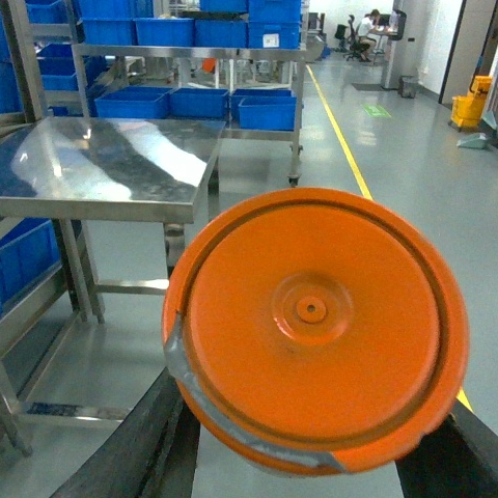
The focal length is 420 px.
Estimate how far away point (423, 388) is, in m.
0.080
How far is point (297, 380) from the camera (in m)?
0.066
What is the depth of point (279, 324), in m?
0.068
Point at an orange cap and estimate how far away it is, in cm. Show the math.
Location: (324, 332)
Edge pixels: (270, 193), (364, 469)
Apparent size = sqrt((364 - 270)^2 + (469 - 193)^2) = 292 px
Real size ≈ 4.6 cm
Distance from the camera = focal length * real size / apparent size = 420 * 4.6 / 292 = 6.6 cm
